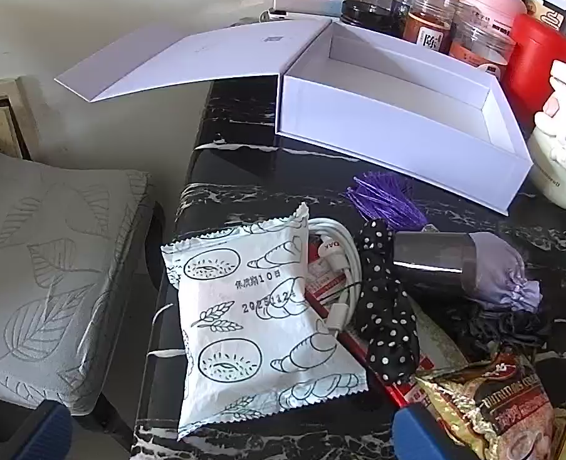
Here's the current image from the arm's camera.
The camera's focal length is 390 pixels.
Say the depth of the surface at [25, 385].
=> 41.9 centimetres
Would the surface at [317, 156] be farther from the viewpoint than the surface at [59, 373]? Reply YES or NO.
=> NO
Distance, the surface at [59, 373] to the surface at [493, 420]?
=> 51.6 centimetres
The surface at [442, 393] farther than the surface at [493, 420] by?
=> 2.4 centimetres
